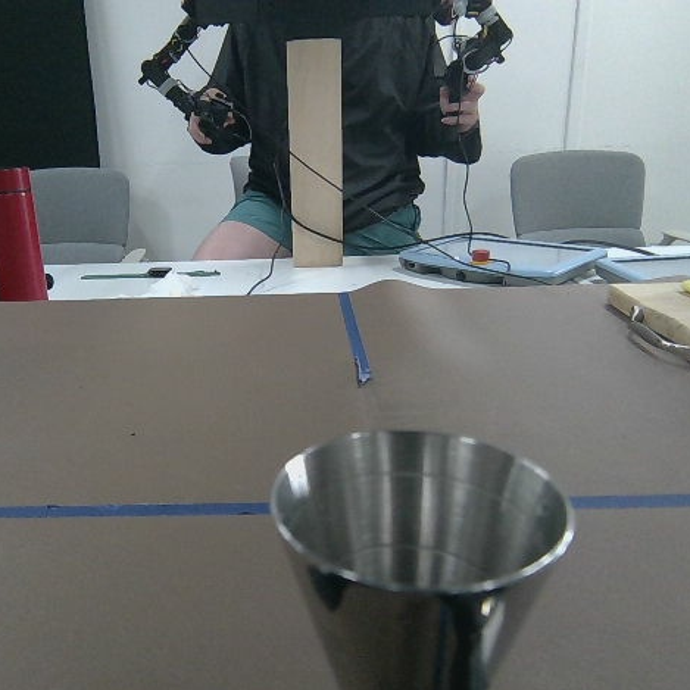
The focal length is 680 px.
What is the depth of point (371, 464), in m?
0.135
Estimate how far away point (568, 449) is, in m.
0.372
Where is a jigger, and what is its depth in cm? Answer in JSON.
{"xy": [424, 537], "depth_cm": 13.6}
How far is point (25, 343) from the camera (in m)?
0.584
